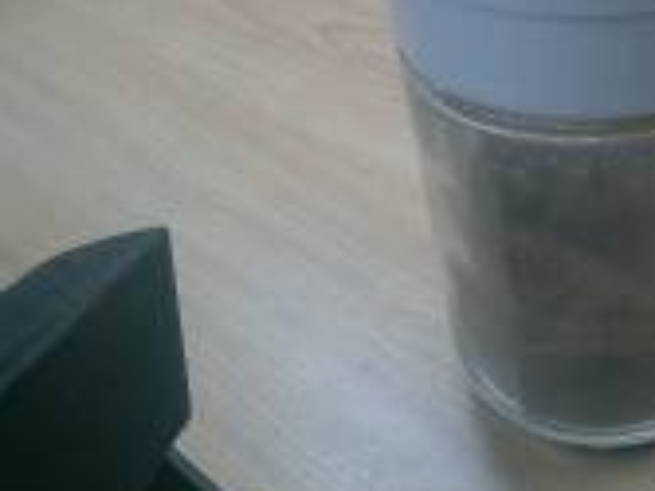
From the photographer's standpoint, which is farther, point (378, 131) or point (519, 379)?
point (378, 131)

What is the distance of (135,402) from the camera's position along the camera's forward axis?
0.09m

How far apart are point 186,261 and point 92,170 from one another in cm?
5.5

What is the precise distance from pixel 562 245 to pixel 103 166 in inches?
6.71

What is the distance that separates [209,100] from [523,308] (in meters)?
0.17

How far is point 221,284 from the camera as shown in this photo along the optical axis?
21.0 centimetres

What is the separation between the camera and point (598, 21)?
0.09 meters

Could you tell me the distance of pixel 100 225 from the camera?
237 millimetres

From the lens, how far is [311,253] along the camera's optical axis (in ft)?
0.69

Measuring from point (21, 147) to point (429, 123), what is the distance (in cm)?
18.7

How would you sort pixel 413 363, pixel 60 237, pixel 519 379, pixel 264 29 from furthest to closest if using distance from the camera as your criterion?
pixel 264 29 > pixel 60 237 > pixel 413 363 > pixel 519 379

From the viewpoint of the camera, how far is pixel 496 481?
0.506 ft

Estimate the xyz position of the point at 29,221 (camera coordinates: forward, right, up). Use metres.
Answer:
(0.245, -0.076, 0.007)

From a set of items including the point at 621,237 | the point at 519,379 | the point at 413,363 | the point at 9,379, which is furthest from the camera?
the point at 413,363

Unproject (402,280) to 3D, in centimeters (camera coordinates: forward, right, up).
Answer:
(19.7, 1.8, -0.8)

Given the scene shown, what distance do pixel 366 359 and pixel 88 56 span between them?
17.7cm

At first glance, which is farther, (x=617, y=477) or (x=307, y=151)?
(x=307, y=151)

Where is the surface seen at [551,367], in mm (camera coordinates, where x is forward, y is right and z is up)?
(137, 37, -20)

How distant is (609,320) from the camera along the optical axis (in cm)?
12.5

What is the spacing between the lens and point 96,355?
81mm

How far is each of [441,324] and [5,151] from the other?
154 mm

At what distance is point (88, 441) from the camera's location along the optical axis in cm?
8.0

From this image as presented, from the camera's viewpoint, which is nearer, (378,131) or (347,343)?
(347,343)
